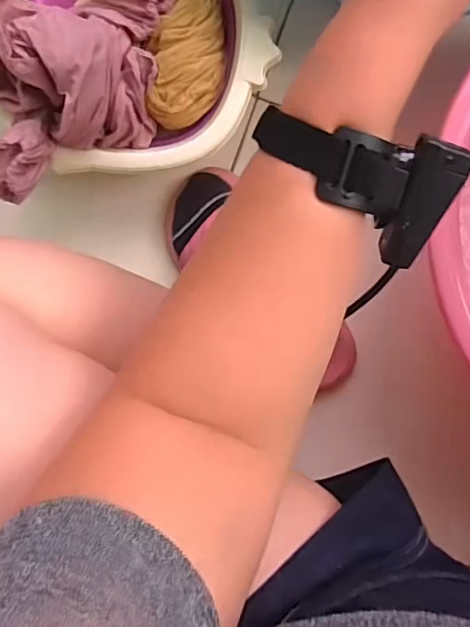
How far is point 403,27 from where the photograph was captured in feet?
0.746

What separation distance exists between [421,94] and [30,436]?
18.64 inches

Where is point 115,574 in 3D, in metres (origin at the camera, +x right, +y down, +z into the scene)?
(-0.035, 0.078, 0.196)

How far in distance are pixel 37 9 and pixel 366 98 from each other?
342 mm

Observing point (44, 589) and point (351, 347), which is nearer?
point (44, 589)

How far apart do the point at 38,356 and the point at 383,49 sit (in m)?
0.213

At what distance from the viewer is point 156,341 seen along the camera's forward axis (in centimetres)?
26.5

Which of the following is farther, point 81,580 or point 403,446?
point 403,446

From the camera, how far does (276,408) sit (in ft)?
0.865

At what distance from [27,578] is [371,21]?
24.4cm

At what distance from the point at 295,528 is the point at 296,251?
17.3cm

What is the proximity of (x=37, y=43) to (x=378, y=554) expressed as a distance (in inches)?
17.66

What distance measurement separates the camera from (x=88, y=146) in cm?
54.6

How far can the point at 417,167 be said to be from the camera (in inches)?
10.36

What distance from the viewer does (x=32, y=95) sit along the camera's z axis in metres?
0.507

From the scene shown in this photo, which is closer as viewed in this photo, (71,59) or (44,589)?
(44,589)

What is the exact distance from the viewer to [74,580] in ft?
0.633

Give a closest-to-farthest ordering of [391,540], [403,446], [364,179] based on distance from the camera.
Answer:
[364,179] < [391,540] < [403,446]

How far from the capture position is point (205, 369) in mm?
252

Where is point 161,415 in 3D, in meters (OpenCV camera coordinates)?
(-0.029, 0.040, 0.251)

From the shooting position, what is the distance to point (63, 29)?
0.449m

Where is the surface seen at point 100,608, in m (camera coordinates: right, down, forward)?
(-0.037, 0.083, 0.187)

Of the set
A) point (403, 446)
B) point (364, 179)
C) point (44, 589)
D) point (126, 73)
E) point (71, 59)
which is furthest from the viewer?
point (403, 446)
